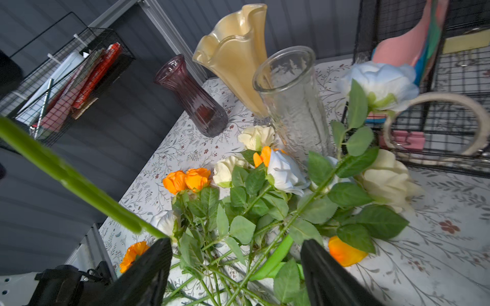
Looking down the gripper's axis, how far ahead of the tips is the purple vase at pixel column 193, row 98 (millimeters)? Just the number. 397
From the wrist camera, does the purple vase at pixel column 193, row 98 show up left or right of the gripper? left
